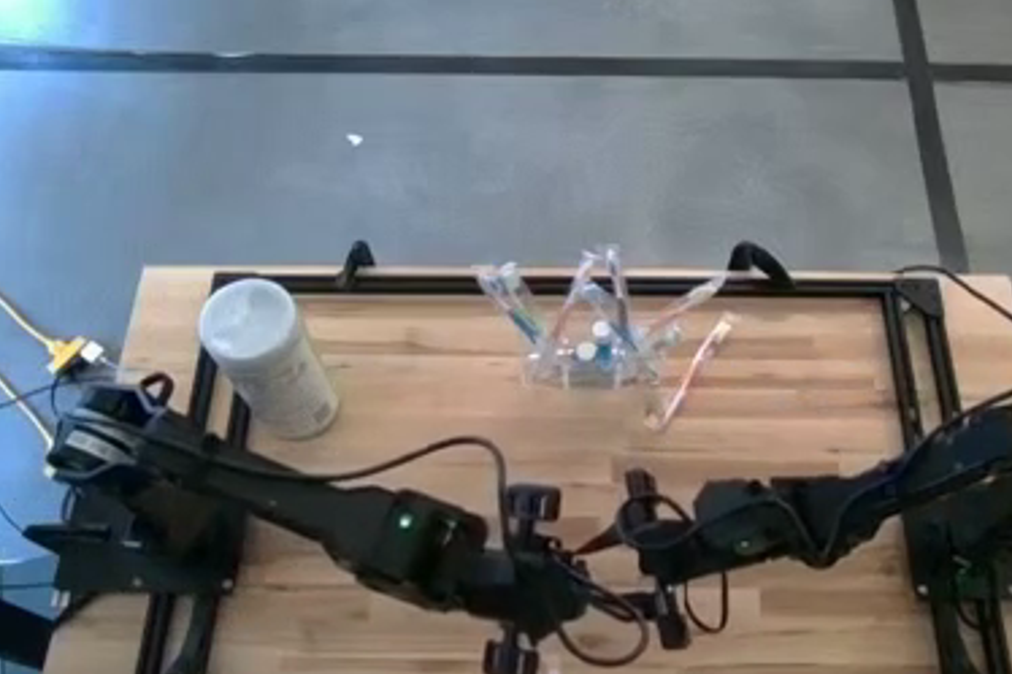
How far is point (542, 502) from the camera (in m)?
0.78
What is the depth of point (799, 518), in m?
0.82
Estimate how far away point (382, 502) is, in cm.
65.8
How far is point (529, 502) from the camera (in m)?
0.79
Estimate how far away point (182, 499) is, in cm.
89.2
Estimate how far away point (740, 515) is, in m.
0.76
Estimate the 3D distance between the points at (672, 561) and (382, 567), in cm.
28.9
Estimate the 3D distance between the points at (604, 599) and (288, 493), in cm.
36.4
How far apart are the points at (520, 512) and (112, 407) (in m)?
0.35
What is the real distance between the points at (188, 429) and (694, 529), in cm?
46.8
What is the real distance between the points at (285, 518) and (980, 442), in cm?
55.3
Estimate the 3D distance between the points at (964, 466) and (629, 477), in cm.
31.4
